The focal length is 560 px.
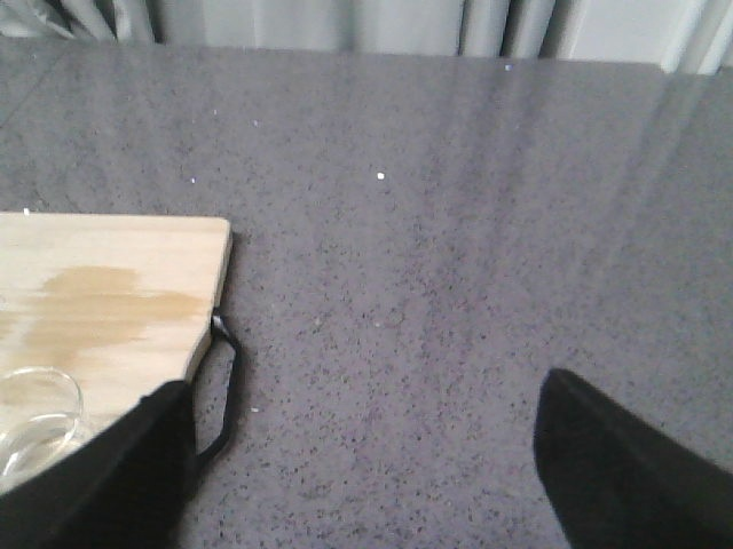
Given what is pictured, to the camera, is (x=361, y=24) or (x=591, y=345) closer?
(x=591, y=345)

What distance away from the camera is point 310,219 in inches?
16.82

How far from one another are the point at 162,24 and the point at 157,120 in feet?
0.617

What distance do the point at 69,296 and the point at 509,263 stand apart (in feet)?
0.943

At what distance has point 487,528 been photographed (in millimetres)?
272

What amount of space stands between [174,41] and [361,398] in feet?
1.671

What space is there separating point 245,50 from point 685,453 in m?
0.631

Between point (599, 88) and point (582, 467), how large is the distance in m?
0.602

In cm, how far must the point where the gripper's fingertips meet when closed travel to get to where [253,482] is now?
19.1

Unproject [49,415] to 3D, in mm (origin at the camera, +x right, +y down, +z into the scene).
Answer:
(-158, 76, 279)

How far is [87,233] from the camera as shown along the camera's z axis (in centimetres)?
37.4

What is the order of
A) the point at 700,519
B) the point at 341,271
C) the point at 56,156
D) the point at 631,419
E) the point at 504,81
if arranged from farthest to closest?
the point at 504,81
the point at 56,156
the point at 341,271
the point at 631,419
the point at 700,519

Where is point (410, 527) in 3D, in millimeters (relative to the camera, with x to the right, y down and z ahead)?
(19, 127, 270)

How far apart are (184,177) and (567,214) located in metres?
0.308

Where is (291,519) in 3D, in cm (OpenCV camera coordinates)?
(-3.8, 12.3, 26.9)

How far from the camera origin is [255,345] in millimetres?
340

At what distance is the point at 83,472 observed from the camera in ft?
0.258

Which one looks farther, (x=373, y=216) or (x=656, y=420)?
(x=373, y=216)

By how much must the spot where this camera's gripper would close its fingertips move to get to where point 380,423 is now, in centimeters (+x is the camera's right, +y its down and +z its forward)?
(0.5, 5.7, 19.0)

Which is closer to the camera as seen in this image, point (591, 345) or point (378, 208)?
point (591, 345)

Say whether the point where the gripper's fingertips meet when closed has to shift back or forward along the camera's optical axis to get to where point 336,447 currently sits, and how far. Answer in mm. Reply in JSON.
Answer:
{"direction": "forward", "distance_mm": 179}

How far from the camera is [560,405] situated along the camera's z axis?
101 mm

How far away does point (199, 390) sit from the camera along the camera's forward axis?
31.5 centimetres

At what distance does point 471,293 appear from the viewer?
0.382m

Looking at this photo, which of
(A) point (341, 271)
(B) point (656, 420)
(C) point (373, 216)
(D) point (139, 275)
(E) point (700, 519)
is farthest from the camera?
(C) point (373, 216)

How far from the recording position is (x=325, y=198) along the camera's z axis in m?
0.445

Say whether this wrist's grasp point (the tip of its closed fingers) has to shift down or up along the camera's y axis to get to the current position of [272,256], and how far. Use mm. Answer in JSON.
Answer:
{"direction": "up", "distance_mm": 36}
